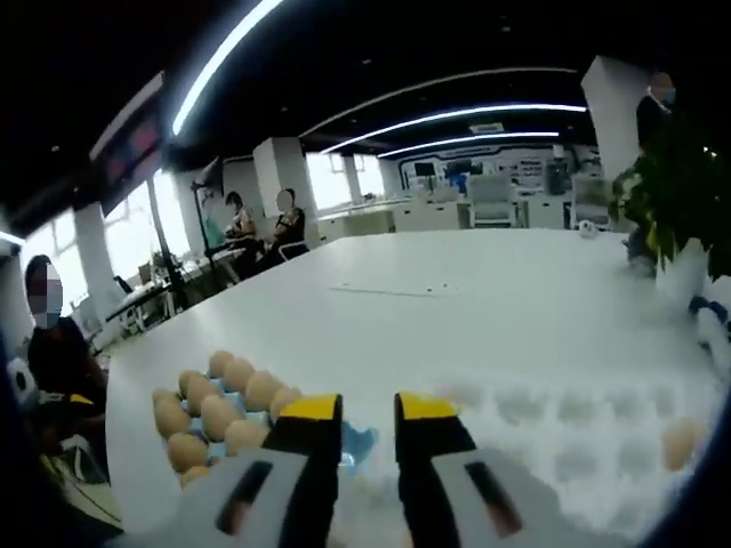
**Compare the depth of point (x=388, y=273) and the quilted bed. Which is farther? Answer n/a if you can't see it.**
n/a

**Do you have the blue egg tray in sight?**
Yes.

